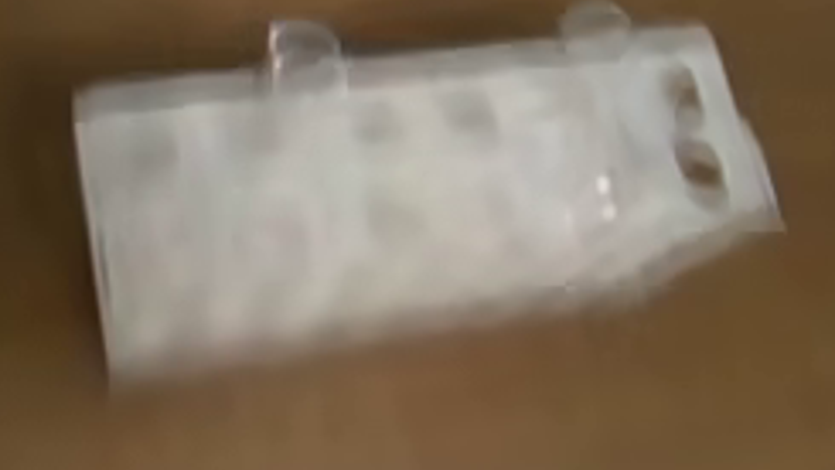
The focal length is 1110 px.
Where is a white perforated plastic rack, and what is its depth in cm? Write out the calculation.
Pixel: (335, 199)
Endpoints: (89, 220), (739, 116)
Span in pixels = sqrt((739 - 89)^2 + (220 - 116)^2) = 658 px
Actual span ≈ 17.5 cm
Distance from the camera = focal length * actual span / span in pixels = 1110 * 17.5 / 658 = 29.5 cm
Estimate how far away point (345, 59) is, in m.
0.384
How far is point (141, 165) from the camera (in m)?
0.267
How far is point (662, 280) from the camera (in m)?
0.382
